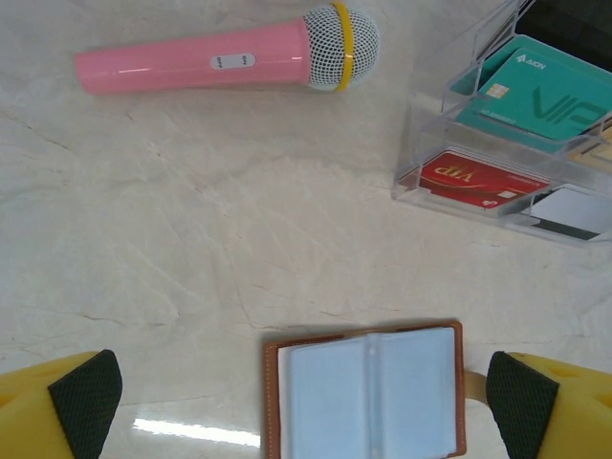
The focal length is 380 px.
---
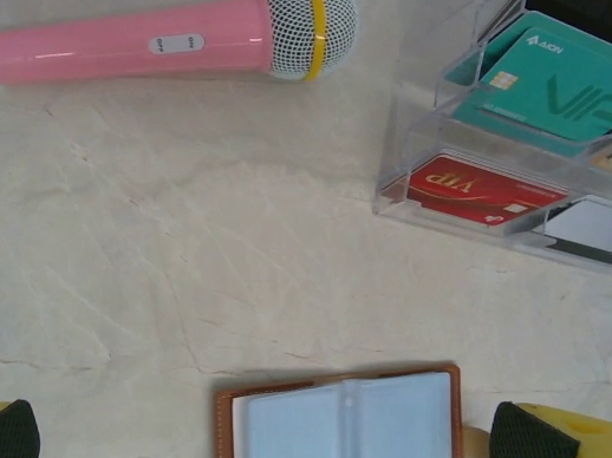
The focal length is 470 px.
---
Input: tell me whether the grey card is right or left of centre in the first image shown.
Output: right
